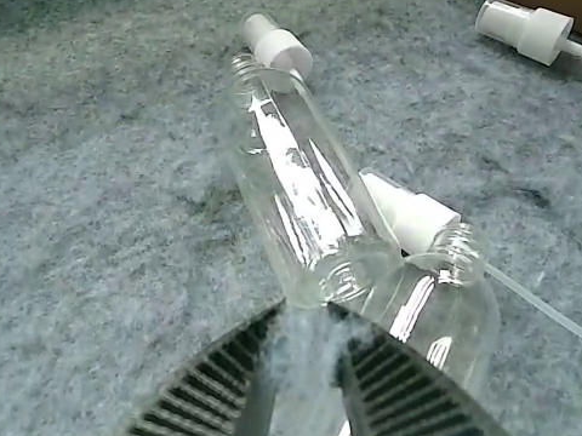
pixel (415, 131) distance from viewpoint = 24.3cm
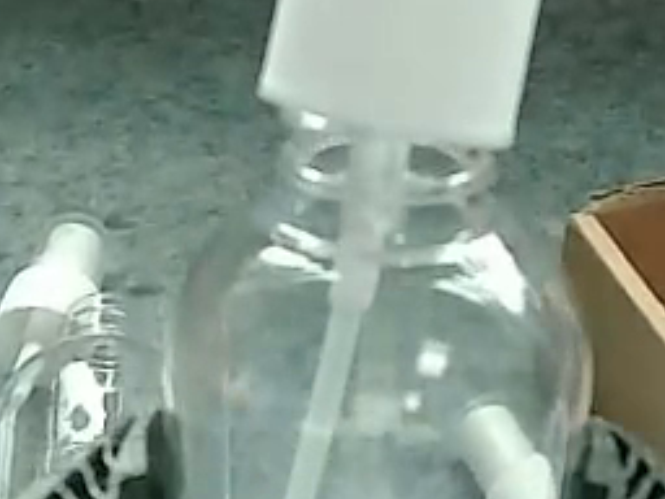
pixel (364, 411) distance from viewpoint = 10.5cm
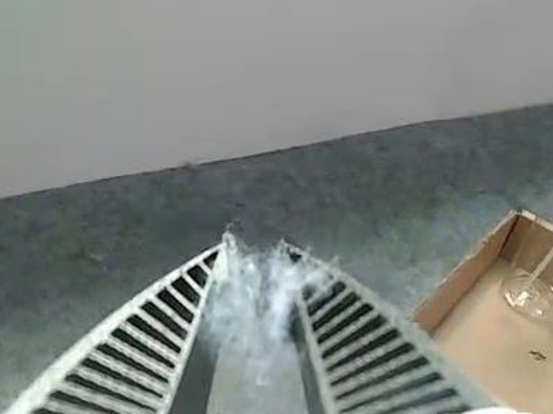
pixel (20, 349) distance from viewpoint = 36.1cm
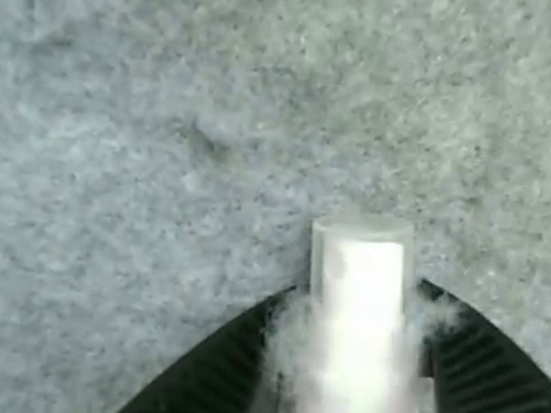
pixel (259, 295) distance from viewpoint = 10.6cm
